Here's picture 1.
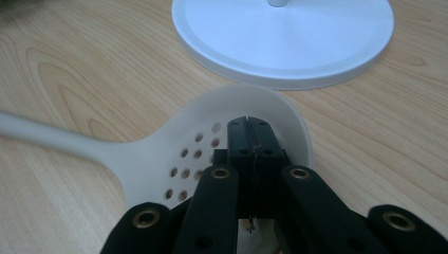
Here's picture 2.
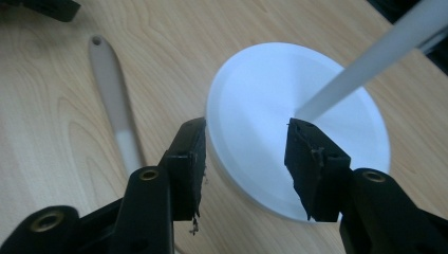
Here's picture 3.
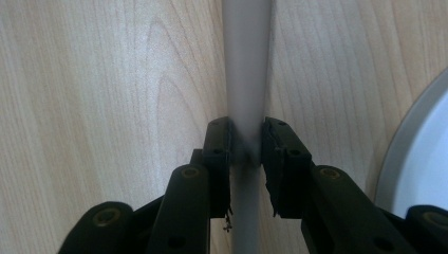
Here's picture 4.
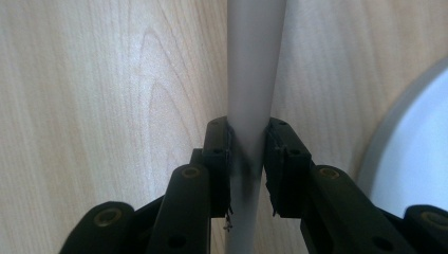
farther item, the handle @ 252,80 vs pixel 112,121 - pixel 112,121
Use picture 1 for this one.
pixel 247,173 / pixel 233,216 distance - 2.6 cm
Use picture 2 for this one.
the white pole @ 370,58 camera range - 15.9 cm
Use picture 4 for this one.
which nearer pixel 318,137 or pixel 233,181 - pixel 233,181
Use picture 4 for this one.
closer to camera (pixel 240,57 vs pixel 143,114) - pixel 240,57
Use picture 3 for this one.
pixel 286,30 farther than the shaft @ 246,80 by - 2.7 cm
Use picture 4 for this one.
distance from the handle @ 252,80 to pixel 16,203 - 14.8 cm
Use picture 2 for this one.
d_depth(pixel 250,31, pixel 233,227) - 10.4 cm
